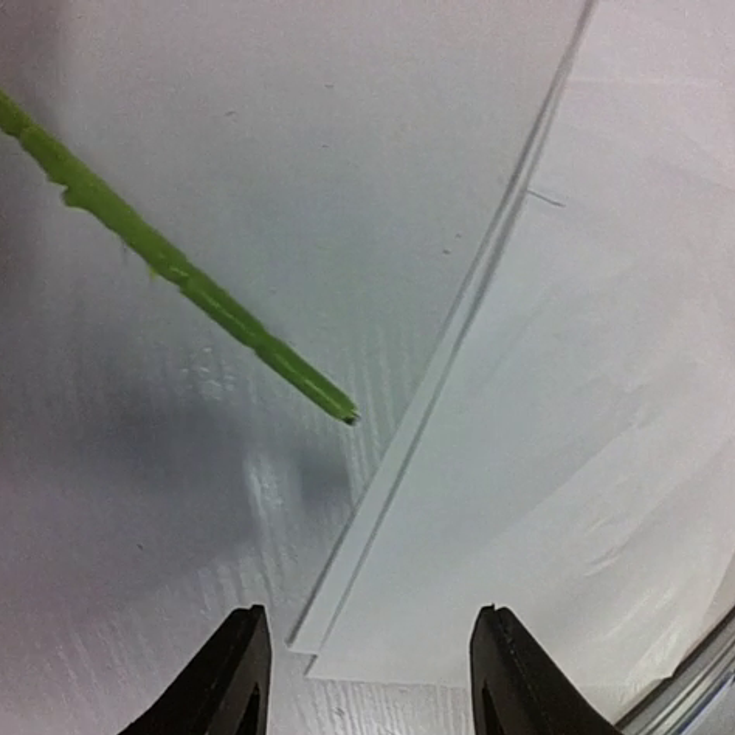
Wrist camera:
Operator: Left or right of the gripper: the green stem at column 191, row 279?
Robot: Relative to my fingers, the green stem at column 191, row 279 is on my left.
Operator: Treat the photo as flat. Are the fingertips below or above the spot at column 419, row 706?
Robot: The fingertips appear above the spot at column 419, row 706 in the photo.
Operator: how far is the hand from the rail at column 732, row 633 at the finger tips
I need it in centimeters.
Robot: The gap from the gripper tips to the rail at column 732, row 633 is around 36.5 cm.
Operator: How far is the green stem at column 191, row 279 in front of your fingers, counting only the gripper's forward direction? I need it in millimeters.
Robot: The fingertips would draw level with the green stem at column 191, row 279 after a forward move of 36 mm.
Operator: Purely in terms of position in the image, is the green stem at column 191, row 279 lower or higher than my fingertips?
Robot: In the image, the green stem at column 191, row 279 appears higher than the fingertips.
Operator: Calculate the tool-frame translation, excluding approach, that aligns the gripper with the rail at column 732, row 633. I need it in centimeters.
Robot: To line the gripper up with the rail at column 732, row 633 in its own frame, it should move 26.3 cm to the right and 22.2 cm down.
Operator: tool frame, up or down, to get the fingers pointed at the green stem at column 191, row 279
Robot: To aim directly at the green stem at column 191, row 279, the end effector must shift, in its own frame, up.
